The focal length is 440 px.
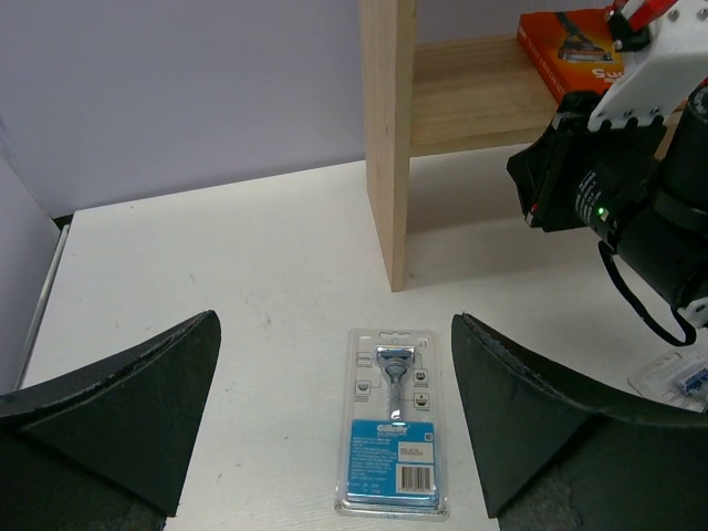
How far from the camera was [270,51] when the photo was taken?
56.0 centimetres

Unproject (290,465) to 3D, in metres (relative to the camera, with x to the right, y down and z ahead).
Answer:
(-0.059, 0.188, 0.420)

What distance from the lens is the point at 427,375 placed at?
47.0 cm

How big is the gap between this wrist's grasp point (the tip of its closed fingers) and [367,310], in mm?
383

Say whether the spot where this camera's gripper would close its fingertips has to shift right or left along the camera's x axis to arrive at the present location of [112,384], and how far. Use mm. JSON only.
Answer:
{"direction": "left", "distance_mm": 42}

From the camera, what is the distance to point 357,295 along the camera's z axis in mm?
545

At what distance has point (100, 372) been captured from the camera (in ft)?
0.30

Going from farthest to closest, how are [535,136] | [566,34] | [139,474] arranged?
1. [566,34]
2. [535,136]
3. [139,474]

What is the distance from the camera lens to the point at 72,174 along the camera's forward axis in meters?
0.63

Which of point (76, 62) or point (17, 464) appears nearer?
point (17, 464)

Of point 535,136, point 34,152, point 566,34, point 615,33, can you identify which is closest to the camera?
point 615,33

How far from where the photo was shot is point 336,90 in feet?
2.03

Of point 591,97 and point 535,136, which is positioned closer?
point 591,97

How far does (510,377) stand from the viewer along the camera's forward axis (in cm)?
9.4

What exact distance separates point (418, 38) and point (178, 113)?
339mm

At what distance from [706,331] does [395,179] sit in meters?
0.40

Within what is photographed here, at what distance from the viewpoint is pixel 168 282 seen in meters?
0.58

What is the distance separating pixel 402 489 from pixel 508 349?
1.066 ft

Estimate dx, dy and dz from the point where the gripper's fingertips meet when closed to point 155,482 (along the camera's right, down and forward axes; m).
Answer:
(-0.041, 0.033, -0.048)

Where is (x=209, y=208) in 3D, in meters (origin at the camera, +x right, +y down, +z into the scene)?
(-0.217, -0.095, 0.664)

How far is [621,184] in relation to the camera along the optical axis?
0.859 ft

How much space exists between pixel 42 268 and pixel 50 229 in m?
0.07

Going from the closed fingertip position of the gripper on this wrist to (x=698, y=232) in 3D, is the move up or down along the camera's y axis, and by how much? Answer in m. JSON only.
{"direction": "up", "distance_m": 0.036}

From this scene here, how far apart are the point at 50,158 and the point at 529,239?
2.221 ft

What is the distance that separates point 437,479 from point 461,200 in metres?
0.40

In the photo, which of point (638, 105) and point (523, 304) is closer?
point (638, 105)

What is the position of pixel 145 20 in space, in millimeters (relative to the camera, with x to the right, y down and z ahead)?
(-241, -293, 503)
